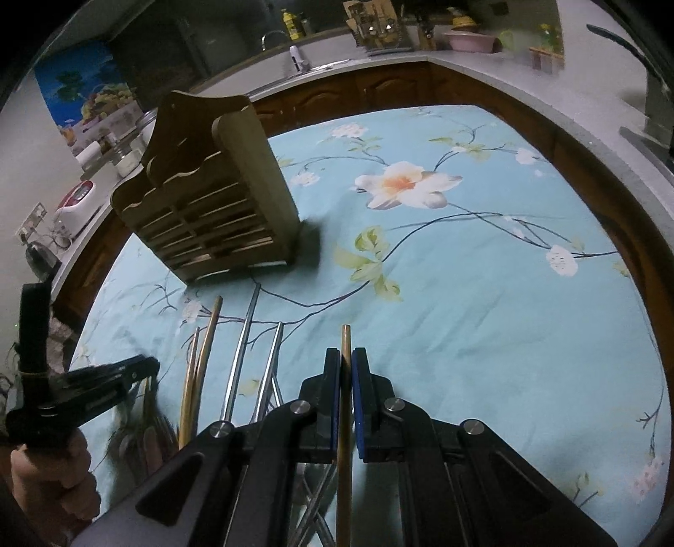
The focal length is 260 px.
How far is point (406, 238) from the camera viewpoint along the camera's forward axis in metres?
0.205

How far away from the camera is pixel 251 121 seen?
162 mm

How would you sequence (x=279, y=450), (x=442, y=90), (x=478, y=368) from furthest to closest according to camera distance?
(x=442, y=90), (x=478, y=368), (x=279, y=450)

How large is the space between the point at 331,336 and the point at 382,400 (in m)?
0.091

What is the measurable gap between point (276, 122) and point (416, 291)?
4.301 ft

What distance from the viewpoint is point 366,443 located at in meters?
0.067

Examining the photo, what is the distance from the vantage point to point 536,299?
143 mm

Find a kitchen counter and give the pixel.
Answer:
(337, 63)

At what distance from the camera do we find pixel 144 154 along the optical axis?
0.184 meters

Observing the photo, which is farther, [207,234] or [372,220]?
[372,220]

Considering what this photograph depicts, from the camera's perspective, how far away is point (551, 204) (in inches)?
7.19

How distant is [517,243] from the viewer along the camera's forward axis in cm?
17.2

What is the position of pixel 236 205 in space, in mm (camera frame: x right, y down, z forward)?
(-78, -63, 177)

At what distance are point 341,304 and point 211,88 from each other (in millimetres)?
2034

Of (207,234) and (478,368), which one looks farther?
(207,234)

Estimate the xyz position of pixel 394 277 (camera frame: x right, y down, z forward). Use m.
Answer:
(0.039, -0.008, 0.187)

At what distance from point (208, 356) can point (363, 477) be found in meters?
0.153

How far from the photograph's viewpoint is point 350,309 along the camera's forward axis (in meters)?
0.182
